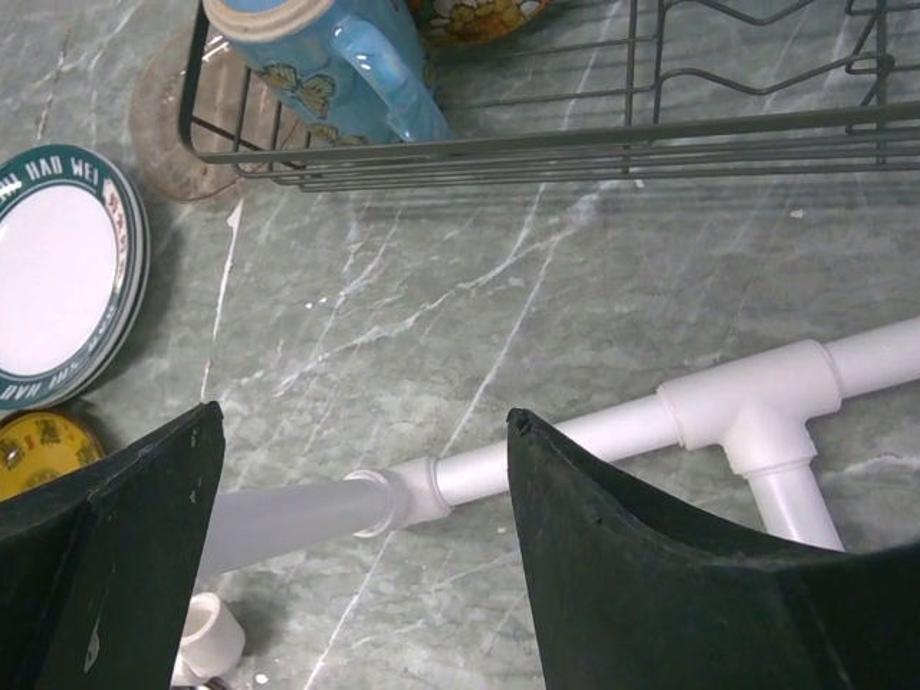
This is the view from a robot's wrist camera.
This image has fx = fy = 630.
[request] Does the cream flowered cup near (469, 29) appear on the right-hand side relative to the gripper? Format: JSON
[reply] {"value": true}
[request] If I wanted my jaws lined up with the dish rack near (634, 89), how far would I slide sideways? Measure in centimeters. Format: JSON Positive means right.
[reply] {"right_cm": 13.7}
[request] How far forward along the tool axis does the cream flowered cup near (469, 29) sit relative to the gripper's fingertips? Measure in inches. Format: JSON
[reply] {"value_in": 10.9}
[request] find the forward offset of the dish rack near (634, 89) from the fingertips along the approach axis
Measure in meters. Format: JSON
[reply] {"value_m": 0.232}
